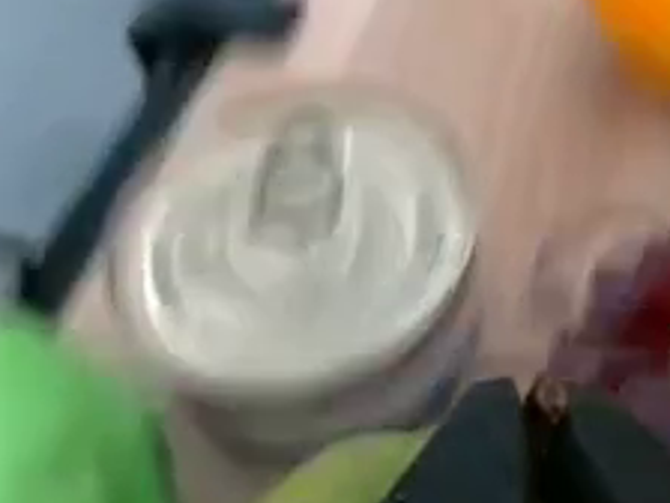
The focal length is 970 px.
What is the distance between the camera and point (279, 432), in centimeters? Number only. 21
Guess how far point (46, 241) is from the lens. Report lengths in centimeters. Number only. 30
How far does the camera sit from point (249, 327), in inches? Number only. 8
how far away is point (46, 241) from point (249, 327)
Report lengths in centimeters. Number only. 11
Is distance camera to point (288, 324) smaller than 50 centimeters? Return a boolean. True
